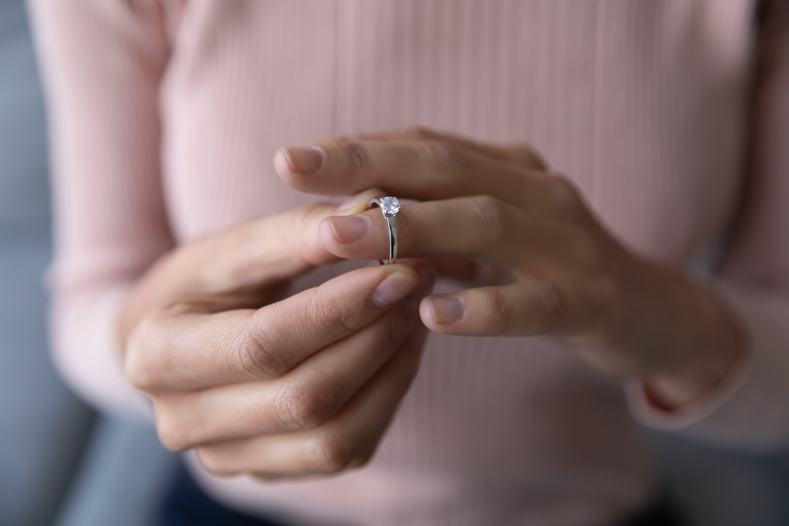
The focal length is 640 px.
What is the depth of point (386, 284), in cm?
20.4
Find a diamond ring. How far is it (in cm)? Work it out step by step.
Location: (391, 221)
Edges: (386, 197), (394, 262)
Apparent size = sqrt((394 - 386)^2 + (262 - 197)^2) = 65 px
Real size ≈ 2.1 cm
Depth = focal length * real size / apparent size = 640 * 2.1 / 65 = 20.7 cm
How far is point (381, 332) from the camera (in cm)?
22.5
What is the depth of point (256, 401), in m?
0.230
